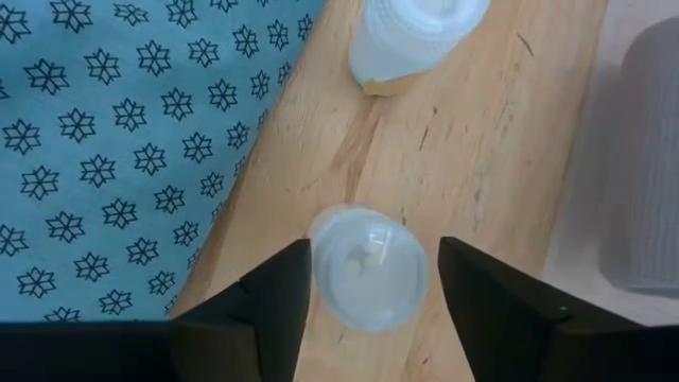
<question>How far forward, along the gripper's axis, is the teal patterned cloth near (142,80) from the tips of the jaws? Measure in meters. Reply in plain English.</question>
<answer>The approach-axis offset between the TCP and the teal patterned cloth near (142,80) is 0.018 m.</answer>
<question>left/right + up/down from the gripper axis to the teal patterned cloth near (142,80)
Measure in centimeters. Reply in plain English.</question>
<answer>To line the gripper up with the teal patterned cloth near (142,80) in its own frame, it should move 7.4 cm left and 5.1 cm up.</answer>
